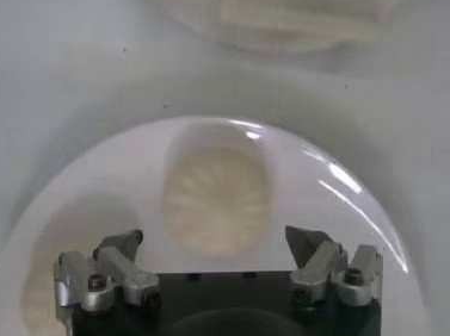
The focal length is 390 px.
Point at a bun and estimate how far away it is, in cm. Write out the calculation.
Pixel: (216, 200)
Edges: (164, 202), (269, 202)
Size in the image = 269 − 164 = 105 px
True size ≈ 8.1 cm
Distance from the camera = focal length × true size / size in the image = 390 × 8.1 / 105 = 30.1 cm
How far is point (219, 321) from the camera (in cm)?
13.0
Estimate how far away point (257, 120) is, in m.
0.324
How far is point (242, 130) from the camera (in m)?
0.298
